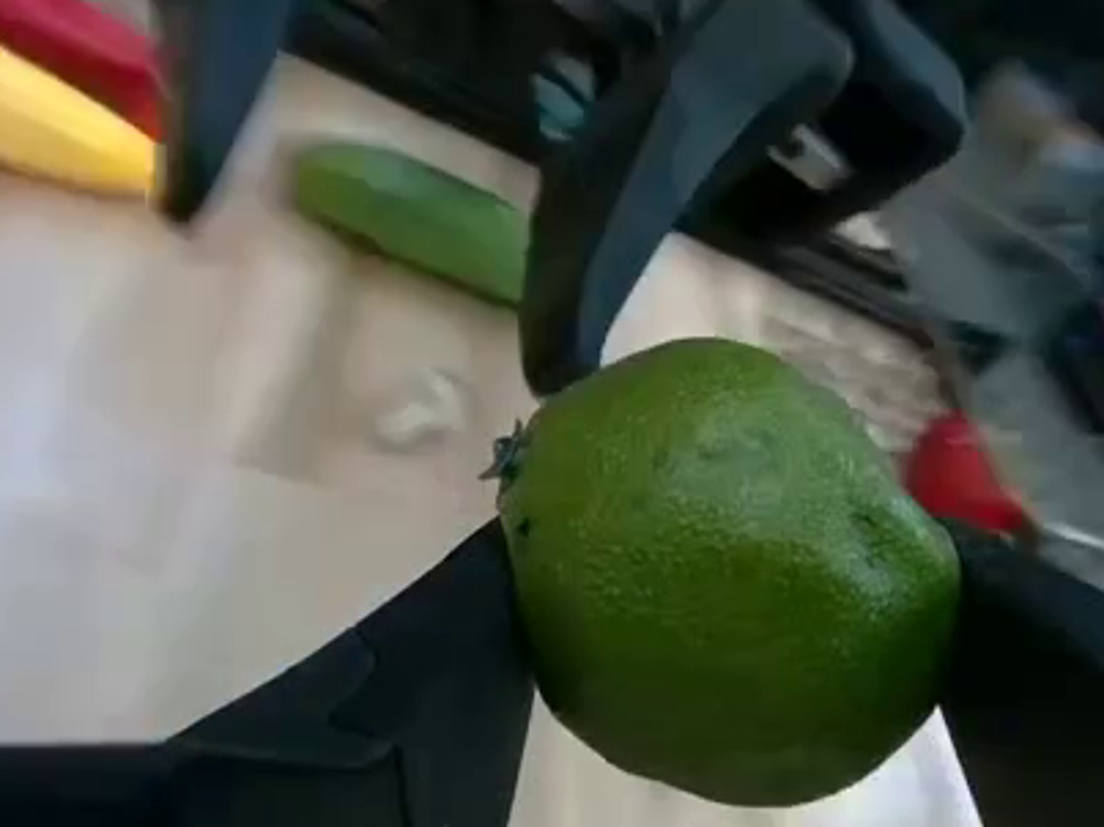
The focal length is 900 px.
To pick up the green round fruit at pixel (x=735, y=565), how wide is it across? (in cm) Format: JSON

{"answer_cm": 4.2}

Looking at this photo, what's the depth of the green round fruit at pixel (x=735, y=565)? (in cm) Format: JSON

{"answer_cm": 8.2}

